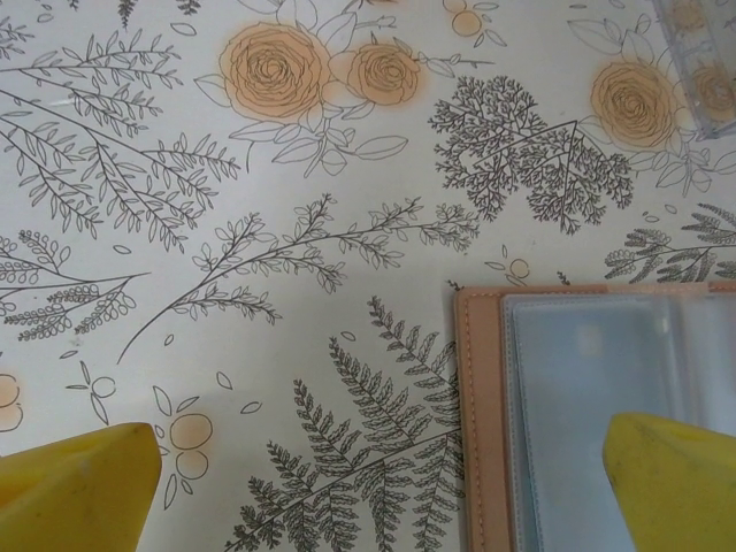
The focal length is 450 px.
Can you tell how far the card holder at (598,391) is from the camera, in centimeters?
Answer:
The camera is 16.2 cm from the card holder at (598,391).
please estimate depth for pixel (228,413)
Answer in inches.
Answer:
It's 5.6 in away.
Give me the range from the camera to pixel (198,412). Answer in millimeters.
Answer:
Estimated at 142 mm.
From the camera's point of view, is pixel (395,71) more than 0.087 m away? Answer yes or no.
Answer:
Yes
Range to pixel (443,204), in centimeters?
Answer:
Depth: 16.6 cm.
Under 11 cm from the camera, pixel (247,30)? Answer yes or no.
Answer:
No
